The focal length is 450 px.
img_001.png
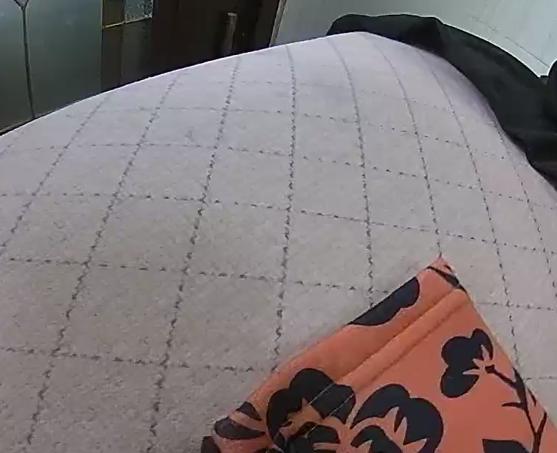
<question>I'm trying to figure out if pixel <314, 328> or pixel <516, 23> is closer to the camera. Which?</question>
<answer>Pixel <314, 328></answer>
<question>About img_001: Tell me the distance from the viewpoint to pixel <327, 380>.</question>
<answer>0.131 m</answer>
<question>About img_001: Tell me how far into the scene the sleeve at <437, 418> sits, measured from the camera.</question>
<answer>0.128 m</answer>
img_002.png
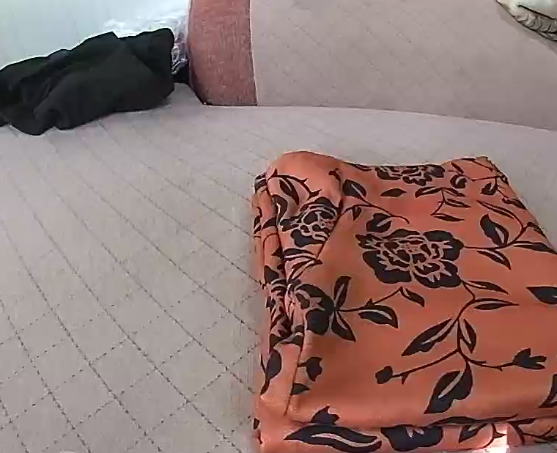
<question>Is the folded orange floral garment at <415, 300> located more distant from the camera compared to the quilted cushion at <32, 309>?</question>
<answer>No</answer>
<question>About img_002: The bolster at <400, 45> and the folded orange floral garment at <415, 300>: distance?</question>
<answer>0.593 m</answer>
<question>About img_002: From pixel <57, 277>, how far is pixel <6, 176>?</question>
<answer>0.224 m</answer>
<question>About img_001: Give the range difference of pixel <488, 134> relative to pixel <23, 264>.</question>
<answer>0.141 m</answer>
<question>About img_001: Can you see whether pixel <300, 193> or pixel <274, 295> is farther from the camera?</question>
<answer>Pixel <300, 193></answer>
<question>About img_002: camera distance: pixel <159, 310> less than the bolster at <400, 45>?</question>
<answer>Yes</answer>
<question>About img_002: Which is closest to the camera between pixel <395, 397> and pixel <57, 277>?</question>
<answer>Pixel <395, 397></answer>
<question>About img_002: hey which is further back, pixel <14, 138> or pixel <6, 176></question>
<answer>Pixel <14, 138></answer>
